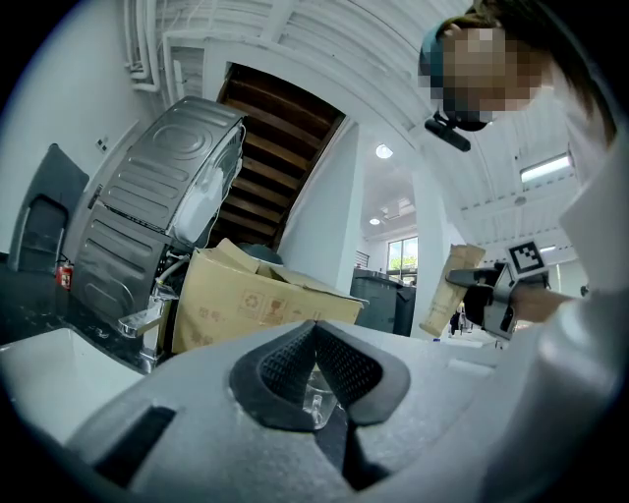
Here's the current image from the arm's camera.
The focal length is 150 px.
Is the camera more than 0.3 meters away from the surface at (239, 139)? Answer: yes
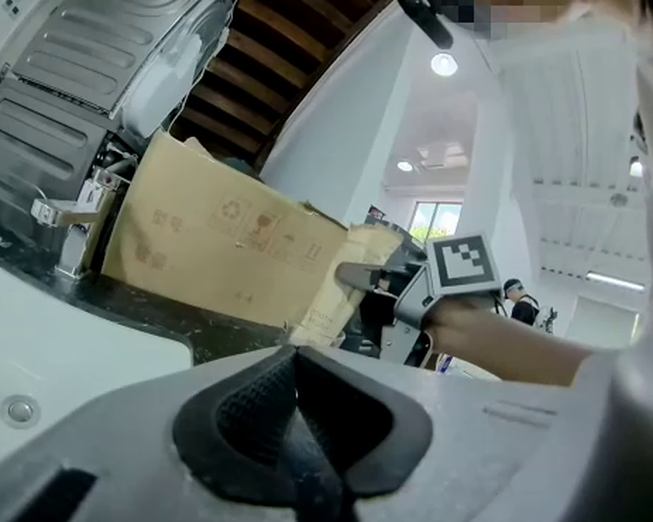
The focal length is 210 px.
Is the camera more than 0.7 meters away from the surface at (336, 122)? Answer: yes
